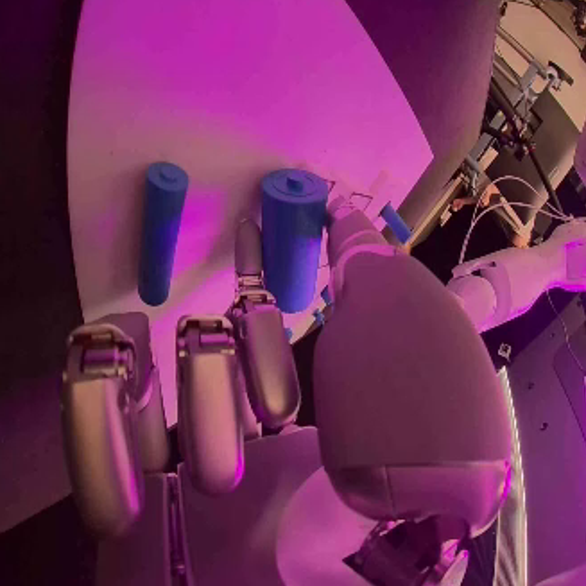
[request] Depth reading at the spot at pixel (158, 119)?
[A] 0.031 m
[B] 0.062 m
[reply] B
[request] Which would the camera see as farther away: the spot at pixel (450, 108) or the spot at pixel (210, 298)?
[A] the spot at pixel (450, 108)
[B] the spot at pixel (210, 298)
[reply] A
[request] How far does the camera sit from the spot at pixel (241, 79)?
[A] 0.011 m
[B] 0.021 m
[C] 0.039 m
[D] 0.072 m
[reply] D
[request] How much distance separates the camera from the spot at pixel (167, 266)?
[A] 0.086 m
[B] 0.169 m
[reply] A
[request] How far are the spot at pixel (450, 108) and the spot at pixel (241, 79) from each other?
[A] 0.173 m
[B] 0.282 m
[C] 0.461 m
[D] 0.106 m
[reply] B
